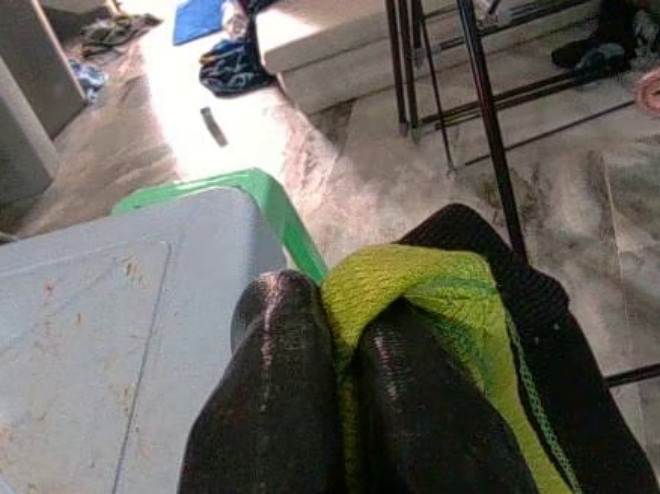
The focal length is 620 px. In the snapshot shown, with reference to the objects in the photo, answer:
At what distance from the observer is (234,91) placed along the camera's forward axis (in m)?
1.66

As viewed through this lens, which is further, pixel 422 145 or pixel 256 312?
pixel 422 145

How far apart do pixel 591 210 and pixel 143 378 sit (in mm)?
986

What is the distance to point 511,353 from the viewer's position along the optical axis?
91 mm

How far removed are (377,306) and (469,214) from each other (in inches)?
2.25

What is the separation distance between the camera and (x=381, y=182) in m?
1.24

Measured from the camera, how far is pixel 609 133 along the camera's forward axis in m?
1.15

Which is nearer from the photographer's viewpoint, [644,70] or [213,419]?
[213,419]

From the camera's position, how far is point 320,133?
1.42 meters

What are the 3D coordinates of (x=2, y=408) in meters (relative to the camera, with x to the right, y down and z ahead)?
(-0.106, 0.052, 0.188)

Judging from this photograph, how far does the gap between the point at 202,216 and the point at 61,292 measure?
60 millimetres

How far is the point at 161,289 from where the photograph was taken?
209 mm

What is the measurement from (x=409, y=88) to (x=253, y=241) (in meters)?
0.98

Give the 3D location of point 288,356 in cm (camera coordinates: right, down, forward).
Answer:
(-0.5, 1.2, 6.8)

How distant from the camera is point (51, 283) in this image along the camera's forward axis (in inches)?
8.97

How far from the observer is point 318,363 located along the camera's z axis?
0.224ft

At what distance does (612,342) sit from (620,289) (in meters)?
0.10

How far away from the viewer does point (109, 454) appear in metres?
0.16

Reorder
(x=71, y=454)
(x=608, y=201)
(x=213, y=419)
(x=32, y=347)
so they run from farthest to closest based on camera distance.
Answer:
(x=608, y=201) → (x=32, y=347) → (x=71, y=454) → (x=213, y=419)

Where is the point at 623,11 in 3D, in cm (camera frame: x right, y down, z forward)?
(61.7, -49.7, 133.4)

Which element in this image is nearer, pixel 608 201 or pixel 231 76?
pixel 608 201

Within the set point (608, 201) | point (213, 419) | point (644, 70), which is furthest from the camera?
point (644, 70)

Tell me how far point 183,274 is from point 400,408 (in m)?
0.16
